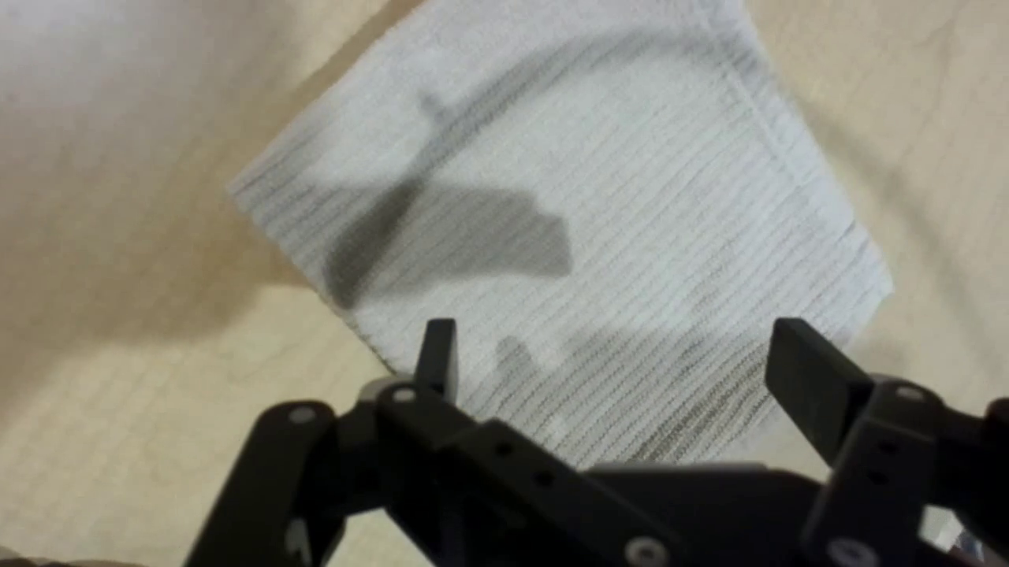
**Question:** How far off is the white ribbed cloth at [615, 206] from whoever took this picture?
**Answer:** It's about 225 mm away.

